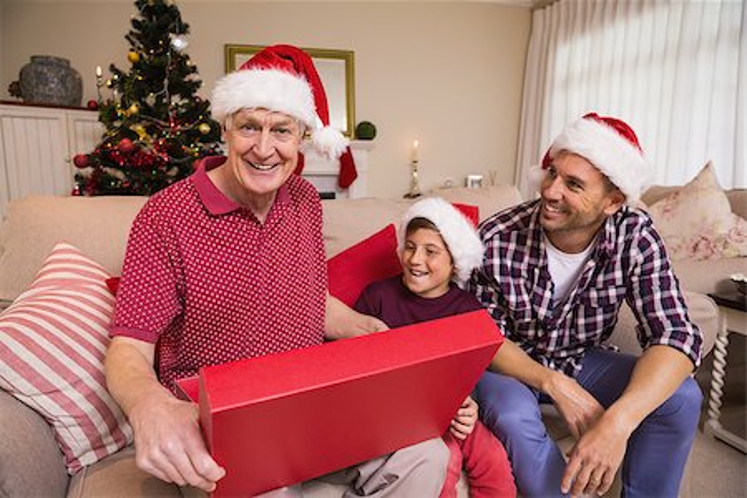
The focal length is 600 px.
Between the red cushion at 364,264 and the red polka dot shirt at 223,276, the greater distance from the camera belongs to the red cushion.
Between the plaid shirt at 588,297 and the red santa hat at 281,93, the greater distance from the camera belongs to the plaid shirt.
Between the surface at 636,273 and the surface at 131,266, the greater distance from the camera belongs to the surface at 636,273.
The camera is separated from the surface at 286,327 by 1.32 meters.
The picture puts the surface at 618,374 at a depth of 1.49 meters.
